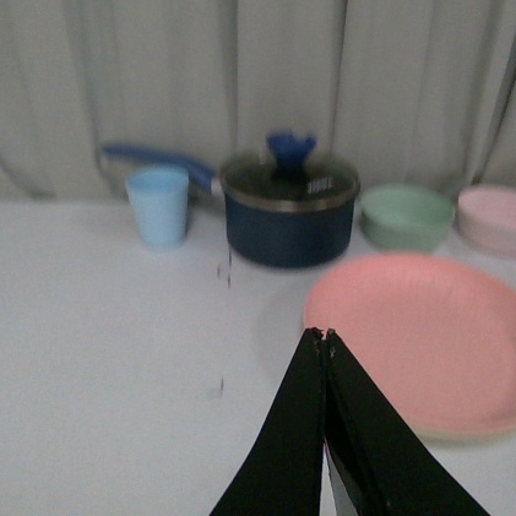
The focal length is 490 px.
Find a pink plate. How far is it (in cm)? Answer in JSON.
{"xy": [460, 351], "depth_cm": 45.5}
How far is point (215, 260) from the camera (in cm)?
59.4
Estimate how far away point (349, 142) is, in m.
0.655
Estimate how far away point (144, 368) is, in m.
0.445
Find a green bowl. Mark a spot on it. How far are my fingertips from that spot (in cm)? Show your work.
Where the fingertips would meet: pixel (308, 332), depth ≈ 10.2 cm
Green bowl: pixel (406, 216), depth ≈ 67.9 cm
Ahead = object depth - fingertip depth = 67.9 - 10.2 = 57.7 cm
Right of the fingertips ≈ 18.6 cm
Down from the fingertips ≈ -3.9 cm
Distance = sqrt(ahead^2 + right^2 + down^2) = sqrt(57.7^2 + 18.6^2 + (-3.9)^2) = 60.7 cm
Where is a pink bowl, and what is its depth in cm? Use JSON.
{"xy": [499, 228], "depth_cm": 60.1}
